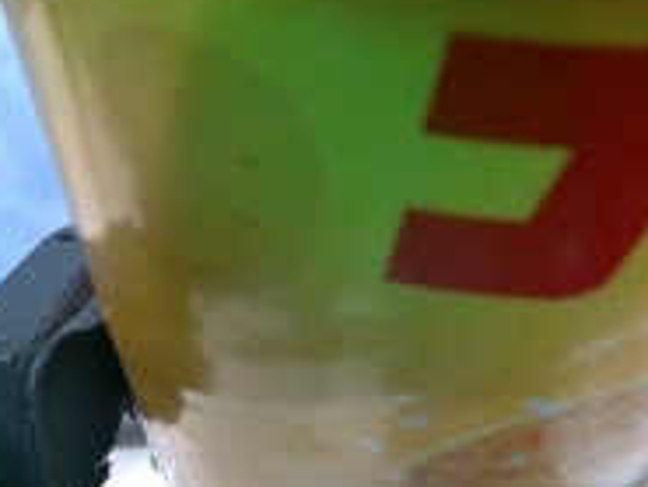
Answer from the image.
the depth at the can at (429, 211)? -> It's about 43 mm away.
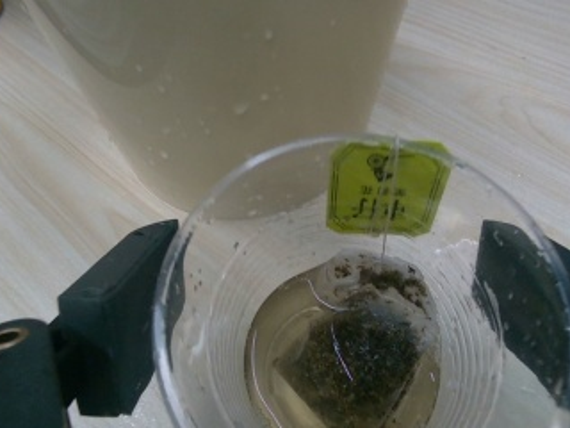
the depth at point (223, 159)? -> It's about 144 mm away.
